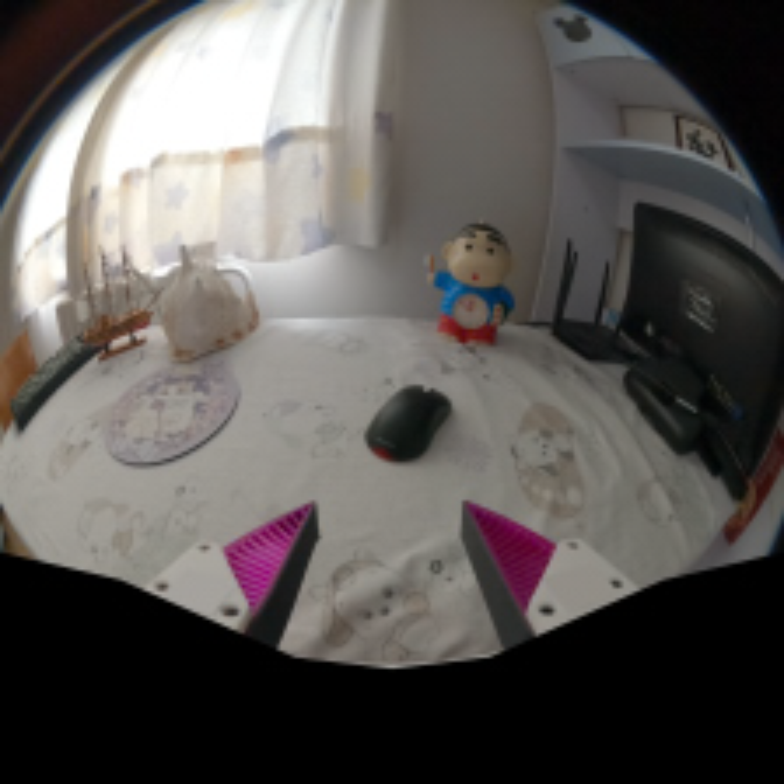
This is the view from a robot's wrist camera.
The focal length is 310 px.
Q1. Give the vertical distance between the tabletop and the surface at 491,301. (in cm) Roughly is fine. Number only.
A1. 9

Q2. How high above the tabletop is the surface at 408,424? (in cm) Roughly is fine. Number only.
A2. 2

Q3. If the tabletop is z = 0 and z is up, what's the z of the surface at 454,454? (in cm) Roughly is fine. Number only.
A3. 0

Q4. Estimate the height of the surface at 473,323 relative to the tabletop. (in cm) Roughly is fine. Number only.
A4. 4

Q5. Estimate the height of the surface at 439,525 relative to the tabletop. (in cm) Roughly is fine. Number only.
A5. 0

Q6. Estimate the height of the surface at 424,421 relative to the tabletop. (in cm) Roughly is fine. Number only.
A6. 2

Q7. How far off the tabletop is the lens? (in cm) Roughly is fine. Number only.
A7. 23

